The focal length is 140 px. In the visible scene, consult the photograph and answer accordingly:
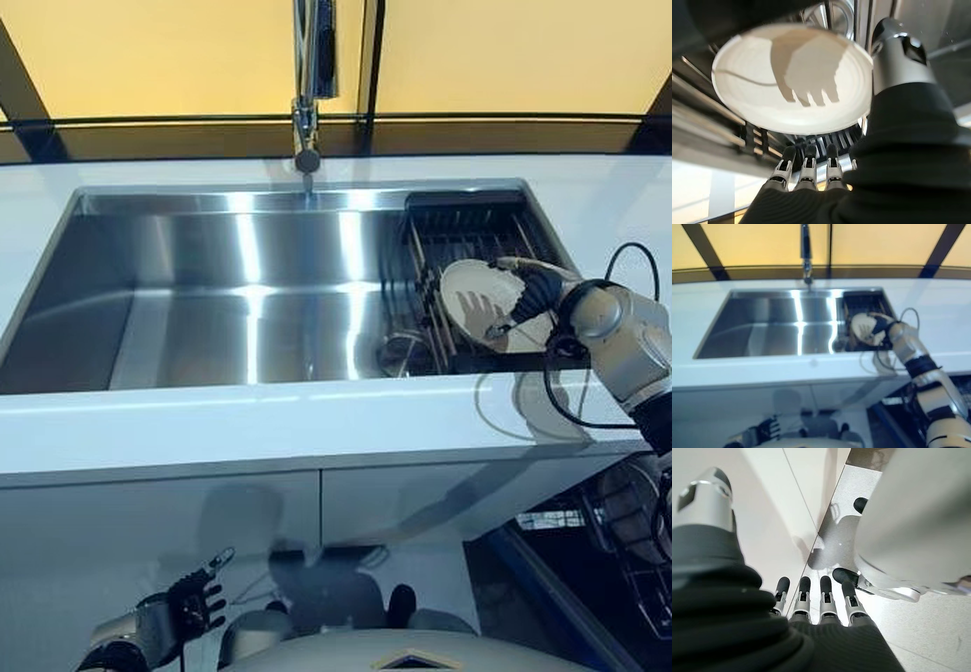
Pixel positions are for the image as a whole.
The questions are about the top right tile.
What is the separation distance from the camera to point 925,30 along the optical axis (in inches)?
16.79

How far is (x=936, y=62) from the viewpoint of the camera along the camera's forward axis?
45.8 cm

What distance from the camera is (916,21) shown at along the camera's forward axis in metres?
0.403

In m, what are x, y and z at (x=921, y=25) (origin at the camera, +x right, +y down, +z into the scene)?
(0.291, -0.257, 0.414)

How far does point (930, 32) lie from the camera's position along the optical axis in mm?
435

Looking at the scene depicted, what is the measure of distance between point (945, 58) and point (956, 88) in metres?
0.124

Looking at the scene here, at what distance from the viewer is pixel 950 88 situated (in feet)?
1.331

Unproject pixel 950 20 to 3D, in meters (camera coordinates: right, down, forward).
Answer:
(0.385, -0.278, 0.421)

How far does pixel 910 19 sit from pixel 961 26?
7.81 inches

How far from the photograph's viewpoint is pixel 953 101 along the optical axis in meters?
0.386

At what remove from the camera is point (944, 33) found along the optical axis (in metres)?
0.443

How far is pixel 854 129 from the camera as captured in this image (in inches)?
15.04
